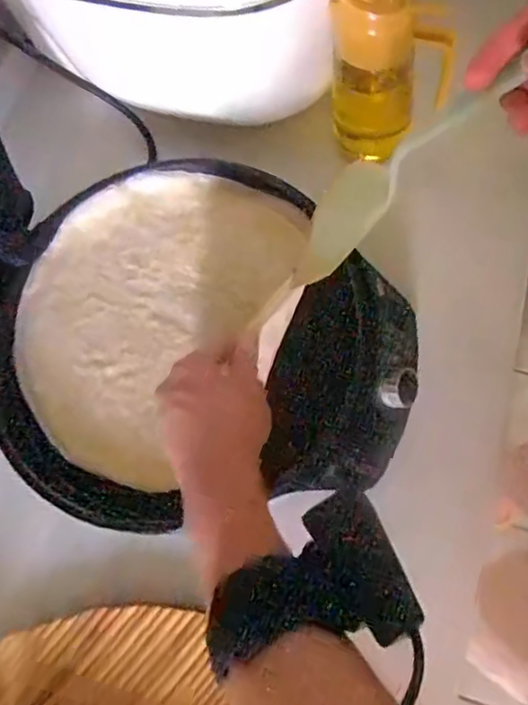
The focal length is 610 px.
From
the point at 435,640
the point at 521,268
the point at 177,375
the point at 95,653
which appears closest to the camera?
the point at 177,375

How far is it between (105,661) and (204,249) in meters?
0.303

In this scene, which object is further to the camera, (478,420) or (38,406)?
(478,420)

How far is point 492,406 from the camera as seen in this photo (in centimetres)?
68.6

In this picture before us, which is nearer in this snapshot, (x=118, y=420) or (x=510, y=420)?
(x=118, y=420)

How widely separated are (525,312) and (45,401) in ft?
1.581

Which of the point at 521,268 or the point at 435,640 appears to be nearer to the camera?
the point at 521,268

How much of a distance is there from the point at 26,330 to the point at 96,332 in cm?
5.6

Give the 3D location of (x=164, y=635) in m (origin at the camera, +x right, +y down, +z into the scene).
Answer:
(-0.067, 0.195, 0.469)

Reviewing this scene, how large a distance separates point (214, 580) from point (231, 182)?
31.7cm

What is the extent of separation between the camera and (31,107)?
2.115ft

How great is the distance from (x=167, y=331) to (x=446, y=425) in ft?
1.198

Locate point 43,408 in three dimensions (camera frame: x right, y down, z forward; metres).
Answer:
(-0.164, 0.038, 0.491)

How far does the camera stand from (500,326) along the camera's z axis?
0.649 m

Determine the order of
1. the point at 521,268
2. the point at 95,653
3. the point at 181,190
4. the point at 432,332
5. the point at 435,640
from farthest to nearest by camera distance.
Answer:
the point at 435,640
the point at 432,332
the point at 521,268
the point at 181,190
the point at 95,653

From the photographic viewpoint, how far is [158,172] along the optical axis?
1.703ft

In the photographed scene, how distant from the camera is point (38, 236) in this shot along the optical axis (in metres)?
0.525

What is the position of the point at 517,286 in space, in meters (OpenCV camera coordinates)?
(0.272, -0.071, 0.622)

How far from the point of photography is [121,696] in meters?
0.456

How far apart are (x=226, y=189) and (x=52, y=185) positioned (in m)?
0.273

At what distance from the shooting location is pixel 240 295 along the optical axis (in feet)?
1.602

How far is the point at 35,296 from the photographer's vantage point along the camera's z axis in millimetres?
517

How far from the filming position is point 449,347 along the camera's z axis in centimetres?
67.2
